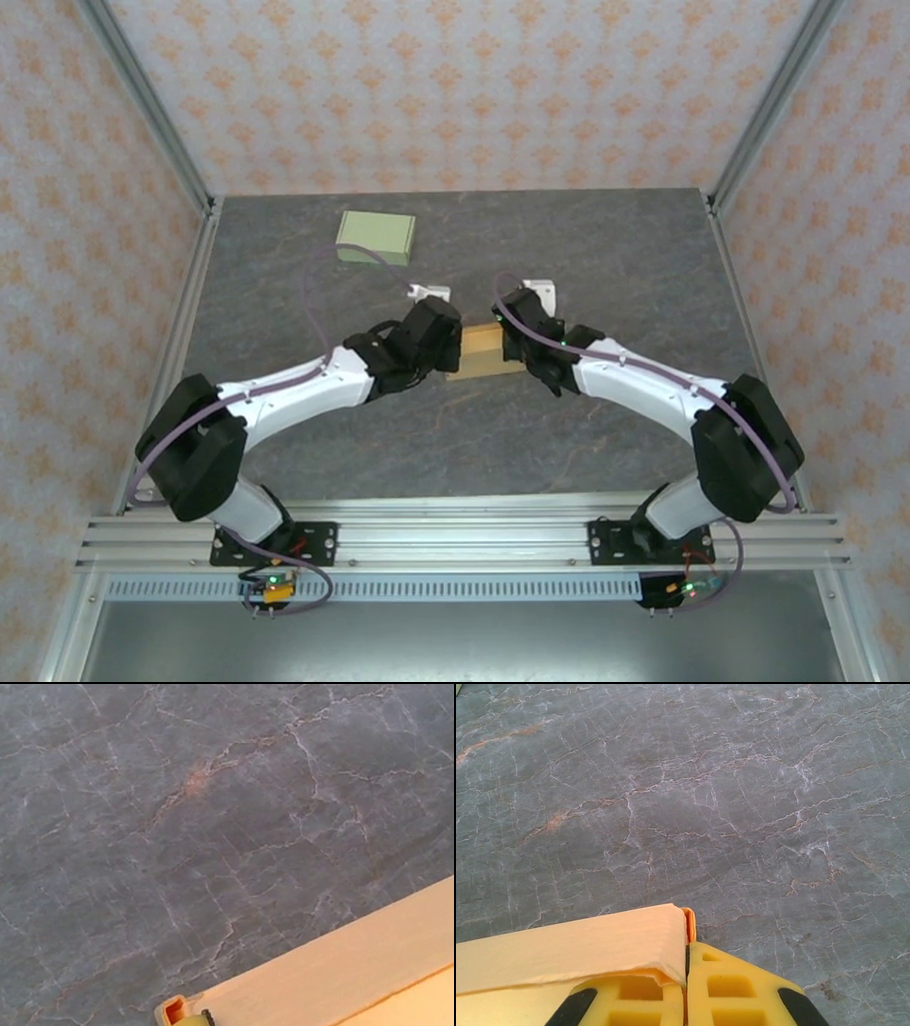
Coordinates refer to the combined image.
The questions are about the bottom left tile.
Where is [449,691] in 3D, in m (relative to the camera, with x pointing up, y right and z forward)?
(0.096, 0.132, 0.289)

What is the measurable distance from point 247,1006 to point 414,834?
7.60 inches

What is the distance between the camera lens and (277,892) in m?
0.229

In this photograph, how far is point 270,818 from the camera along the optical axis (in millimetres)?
241

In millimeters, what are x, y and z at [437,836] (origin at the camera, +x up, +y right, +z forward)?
(9, 110, 253)

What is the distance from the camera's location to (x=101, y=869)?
8.62 inches

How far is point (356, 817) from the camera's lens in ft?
0.819

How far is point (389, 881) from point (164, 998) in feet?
0.405

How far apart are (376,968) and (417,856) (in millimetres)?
172

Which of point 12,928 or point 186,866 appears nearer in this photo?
point 12,928

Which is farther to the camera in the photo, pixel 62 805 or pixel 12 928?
pixel 62 805

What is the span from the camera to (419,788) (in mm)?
262

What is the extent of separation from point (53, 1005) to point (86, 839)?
0.244 feet

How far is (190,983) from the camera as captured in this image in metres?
0.208

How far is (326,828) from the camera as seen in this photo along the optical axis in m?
0.245

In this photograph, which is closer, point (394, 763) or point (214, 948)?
point (214, 948)

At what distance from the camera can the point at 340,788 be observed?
254mm
